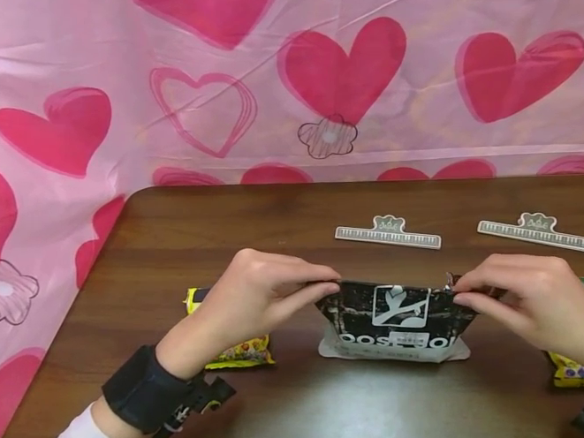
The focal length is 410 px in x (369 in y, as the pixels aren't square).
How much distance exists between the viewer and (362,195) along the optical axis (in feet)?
2.17

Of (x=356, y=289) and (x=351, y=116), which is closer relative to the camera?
(x=356, y=289)

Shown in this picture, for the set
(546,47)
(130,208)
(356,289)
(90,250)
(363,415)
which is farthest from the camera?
(130,208)

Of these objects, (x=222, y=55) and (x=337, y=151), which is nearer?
(x=222, y=55)

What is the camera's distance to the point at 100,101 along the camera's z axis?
0.56 metres

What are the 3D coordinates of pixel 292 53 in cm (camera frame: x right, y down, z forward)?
(0.1, -22.1, 50.9)

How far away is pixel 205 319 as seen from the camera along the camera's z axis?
0.34 metres

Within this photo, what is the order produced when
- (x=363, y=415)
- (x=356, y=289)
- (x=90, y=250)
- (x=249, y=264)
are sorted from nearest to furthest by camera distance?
(x=249, y=264), (x=356, y=289), (x=363, y=415), (x=90, y=250)

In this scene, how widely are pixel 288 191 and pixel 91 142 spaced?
0.964 feet

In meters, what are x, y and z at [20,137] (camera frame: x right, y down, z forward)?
(-0.329, -0.109, 0.530)

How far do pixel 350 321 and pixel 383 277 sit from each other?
0.15m

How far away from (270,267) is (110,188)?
0.41m

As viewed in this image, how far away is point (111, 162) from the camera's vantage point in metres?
0.64

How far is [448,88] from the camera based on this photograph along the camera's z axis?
1.774 feet

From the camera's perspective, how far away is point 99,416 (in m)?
0.33

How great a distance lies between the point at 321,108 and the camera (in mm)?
568

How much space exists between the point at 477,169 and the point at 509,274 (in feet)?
1.19

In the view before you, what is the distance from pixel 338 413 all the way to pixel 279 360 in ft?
0.32

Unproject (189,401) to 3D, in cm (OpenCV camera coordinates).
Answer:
(-8.6, 17.2, 34.9)

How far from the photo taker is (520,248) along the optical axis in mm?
544

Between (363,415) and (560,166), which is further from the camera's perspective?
(560,166)

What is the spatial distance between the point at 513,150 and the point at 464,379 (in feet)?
1.25

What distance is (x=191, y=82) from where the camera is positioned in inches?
21.89
